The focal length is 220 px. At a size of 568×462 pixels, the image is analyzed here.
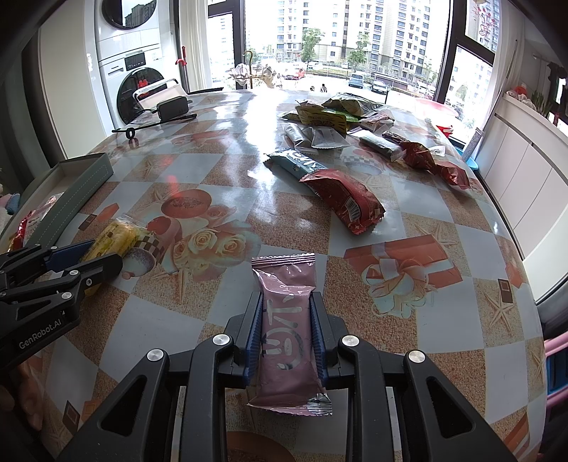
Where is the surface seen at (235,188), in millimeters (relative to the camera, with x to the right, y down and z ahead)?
(-46, -49, 188)

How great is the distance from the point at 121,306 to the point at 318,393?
13.2 cm

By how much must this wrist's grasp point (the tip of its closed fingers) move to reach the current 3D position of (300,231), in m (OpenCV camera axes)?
(0.009, -0.045, 0.027)

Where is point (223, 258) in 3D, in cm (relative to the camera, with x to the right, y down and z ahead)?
(-4.2, 1.0, 14.1)

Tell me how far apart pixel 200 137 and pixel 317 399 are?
31.9 cm

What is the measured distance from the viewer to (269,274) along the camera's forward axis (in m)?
0.125

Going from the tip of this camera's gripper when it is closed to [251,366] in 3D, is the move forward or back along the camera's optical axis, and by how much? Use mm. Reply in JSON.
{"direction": "back", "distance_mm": 57}

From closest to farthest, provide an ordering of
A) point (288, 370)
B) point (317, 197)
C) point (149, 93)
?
1. point (288, 370)
2. point (317, 197)
3. point (149, 93)

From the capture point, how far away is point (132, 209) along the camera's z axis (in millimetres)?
173

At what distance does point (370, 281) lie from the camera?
0.132 metres

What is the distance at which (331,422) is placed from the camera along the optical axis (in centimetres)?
8.0

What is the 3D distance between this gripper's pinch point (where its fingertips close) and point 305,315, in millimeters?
27

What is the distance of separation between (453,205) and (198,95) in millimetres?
625

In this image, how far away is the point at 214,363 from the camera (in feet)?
0.208

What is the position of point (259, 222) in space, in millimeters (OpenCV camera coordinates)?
(-20, -15, 161)

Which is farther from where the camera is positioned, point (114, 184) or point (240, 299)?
point (114, 184)

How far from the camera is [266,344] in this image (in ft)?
0.308

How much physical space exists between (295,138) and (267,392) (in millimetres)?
239

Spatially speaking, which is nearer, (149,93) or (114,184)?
(114,184)

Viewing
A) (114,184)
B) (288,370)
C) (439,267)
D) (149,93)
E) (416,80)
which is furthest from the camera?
(416,80)

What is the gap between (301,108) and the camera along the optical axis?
9.81 inches

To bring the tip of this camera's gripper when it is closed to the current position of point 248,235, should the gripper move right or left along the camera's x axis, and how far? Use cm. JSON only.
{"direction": "left", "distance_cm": 2.8}

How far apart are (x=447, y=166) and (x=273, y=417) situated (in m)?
0.296

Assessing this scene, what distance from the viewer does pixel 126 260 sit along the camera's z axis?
0.448 feet

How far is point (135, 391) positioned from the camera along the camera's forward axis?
4.6cm

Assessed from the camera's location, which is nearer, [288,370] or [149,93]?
[288,370]

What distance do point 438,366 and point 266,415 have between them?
0.336 ft
